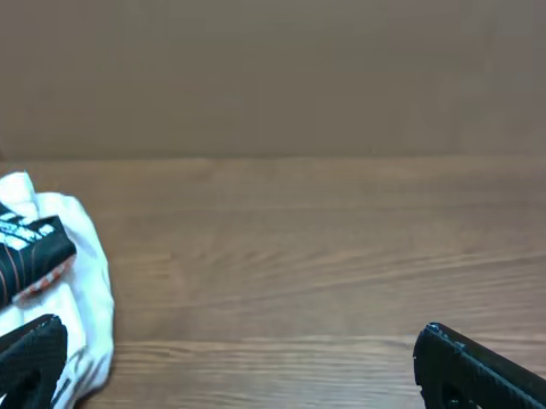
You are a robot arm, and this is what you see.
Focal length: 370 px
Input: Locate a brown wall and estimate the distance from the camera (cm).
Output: [275, 78], 59 centimetres
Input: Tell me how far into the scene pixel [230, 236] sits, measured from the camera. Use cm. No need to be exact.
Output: 47 centimetres
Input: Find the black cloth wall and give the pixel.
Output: This photo doesn't show any black cloth wall.
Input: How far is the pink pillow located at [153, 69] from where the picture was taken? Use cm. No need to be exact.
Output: No pink pillow in view, so I can't say.
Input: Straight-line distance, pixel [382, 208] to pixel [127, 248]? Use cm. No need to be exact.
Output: 35 centimetres
